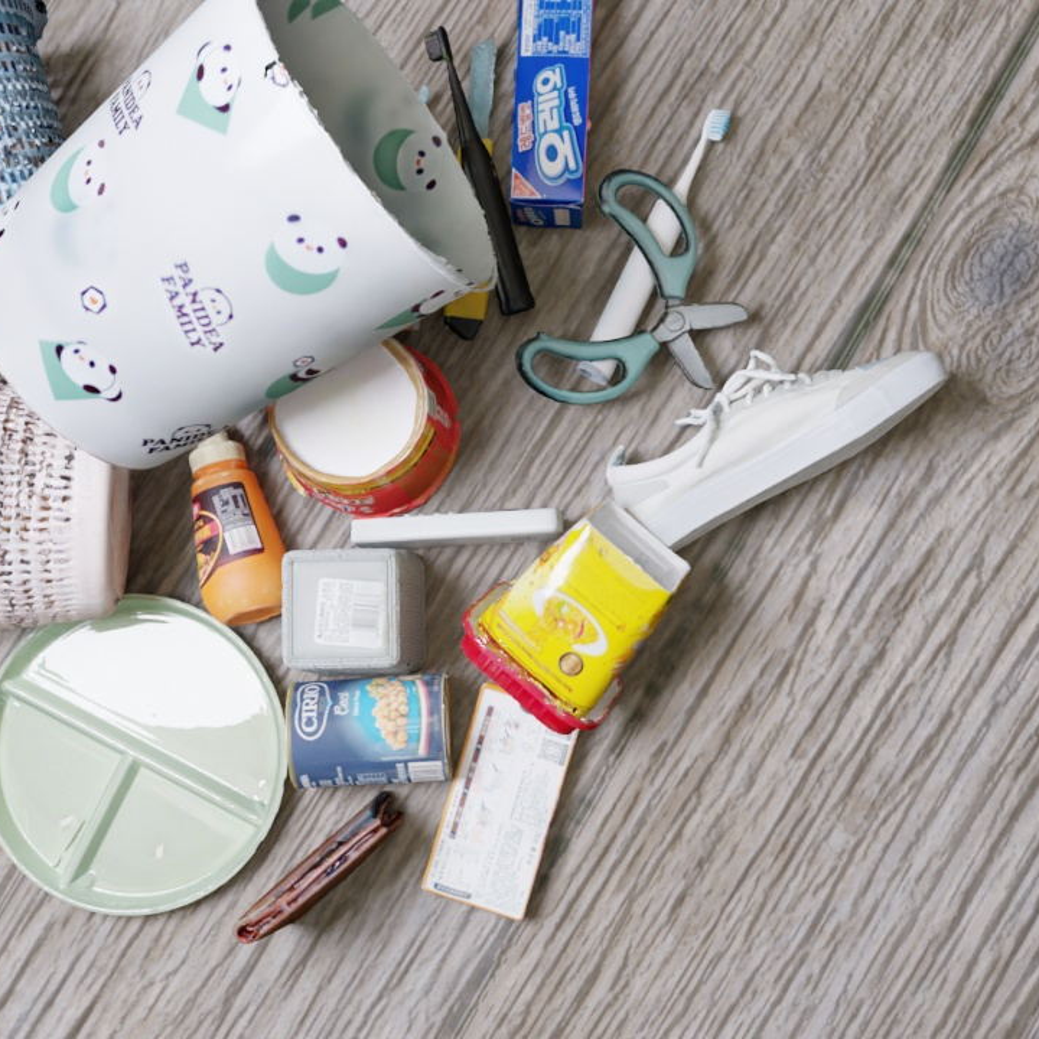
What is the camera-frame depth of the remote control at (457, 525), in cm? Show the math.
Opposite edges: (350, 534), (563, 524)
Actual size across the view ≈ 15.2 cm
Size in pixels = √((563 - 350)² + (534 - 524)²) = 213 px
Focal length ≈ 1320 px
Depth = focal length · actual size / size in pixels = 1320 · 15.2 / 213 = 94.2 cm
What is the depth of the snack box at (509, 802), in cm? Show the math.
Opposite edges: (515, 700), (454, 901)
Actual size across the view ≈ 14.9 cm
Size in pixels = √((515 - 454)² + (901 - 700)²) = 210 px
Depth = focal length · actual size / size in pixels = 1320 · 14.9 / 210 = 93.7 cm
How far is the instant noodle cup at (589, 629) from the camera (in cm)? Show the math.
Opposite edges: (649, 530), (510, 695)
Actual size across the view ≈ 14.5 cm
Size in pixels = √((649 - 510)² + (695 - 530)²) = 216 px
Depth = focal length · actual size / size in pixels = 1320 · 14.5 / 216 = 88.6 cm
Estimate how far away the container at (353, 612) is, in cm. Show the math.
Opposite edges: (281, 612), (425, 612)
Actual size across the view ≈ 10.0 cm
Size in pixels = 425 - 281 = 144 px
Depth = focal length · actual size / size in pixels = 1320 · 10.0 / 144 = 91.7 cm
